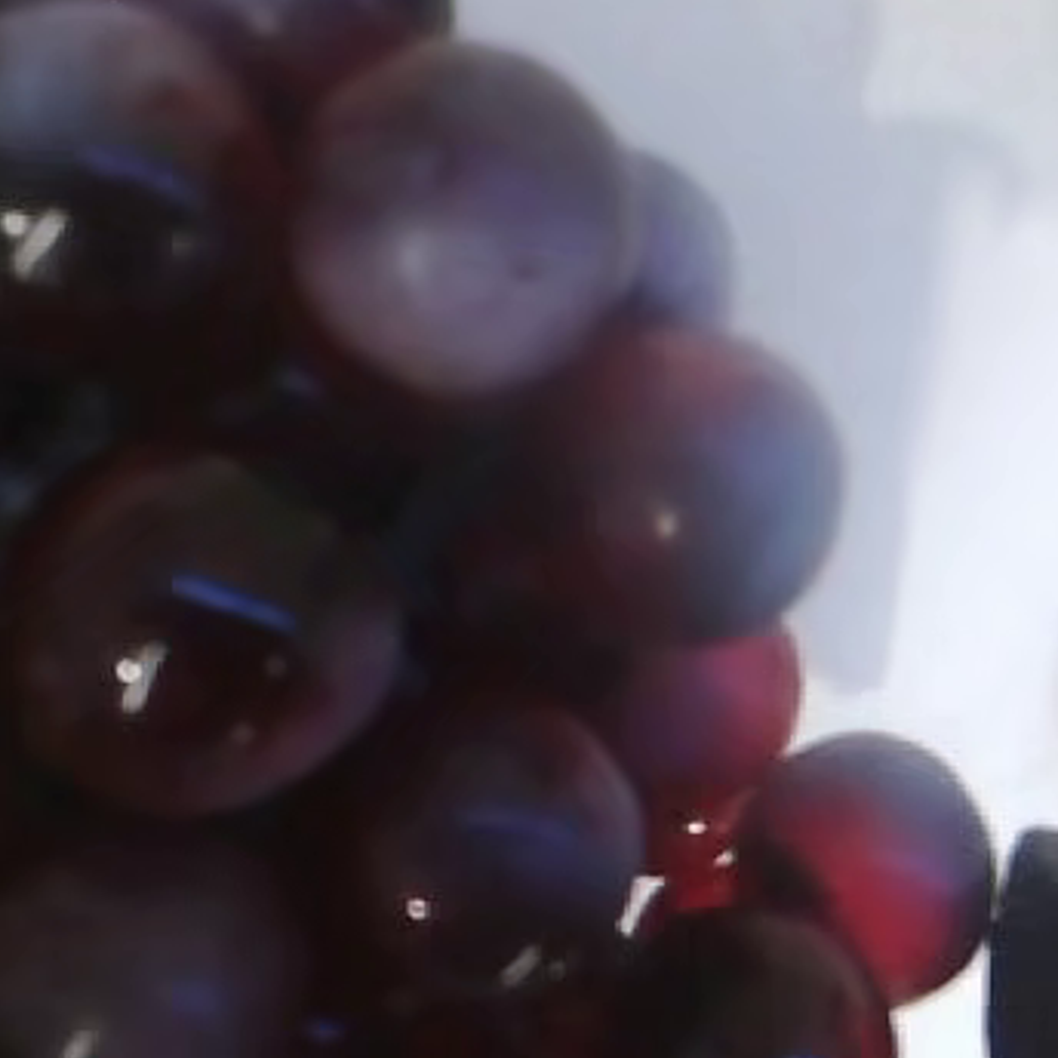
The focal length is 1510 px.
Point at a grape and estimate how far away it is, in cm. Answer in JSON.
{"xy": [465, 204], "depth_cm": 7.1}
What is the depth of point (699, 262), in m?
0.095
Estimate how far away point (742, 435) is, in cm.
7.7
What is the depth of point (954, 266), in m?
0.125
